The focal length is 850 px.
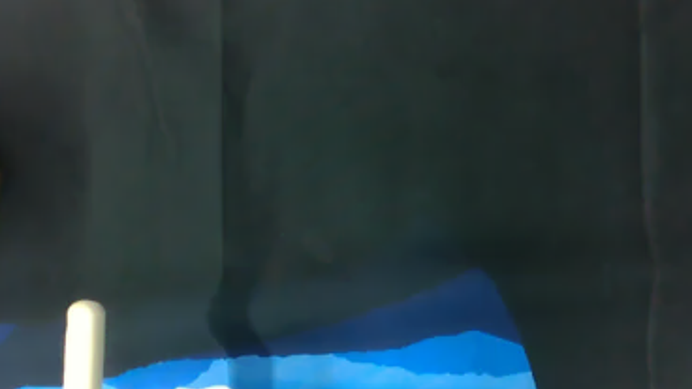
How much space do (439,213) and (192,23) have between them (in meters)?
0.156

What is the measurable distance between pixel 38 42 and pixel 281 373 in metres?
0.205

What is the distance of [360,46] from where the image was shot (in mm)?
431

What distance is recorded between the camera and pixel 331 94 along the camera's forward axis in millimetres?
429

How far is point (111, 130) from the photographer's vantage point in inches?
16.71

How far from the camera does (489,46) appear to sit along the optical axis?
433 millimetres

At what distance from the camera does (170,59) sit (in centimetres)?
42.8

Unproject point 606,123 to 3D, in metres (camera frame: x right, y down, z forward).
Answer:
(0.130, -0.036, 0.432)

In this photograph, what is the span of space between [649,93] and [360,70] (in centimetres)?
14.6

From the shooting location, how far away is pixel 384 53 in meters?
0.431

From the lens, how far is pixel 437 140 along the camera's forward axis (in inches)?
16.89

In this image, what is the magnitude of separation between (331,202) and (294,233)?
0.97 inches

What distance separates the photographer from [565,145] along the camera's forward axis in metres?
0.430

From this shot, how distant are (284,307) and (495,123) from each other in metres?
0.140

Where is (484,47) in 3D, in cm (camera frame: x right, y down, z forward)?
(6.9, -7.4, 43.3)

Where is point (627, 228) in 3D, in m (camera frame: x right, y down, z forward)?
(0.141, 0.017, 0.429)

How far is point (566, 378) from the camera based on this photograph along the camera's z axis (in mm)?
424
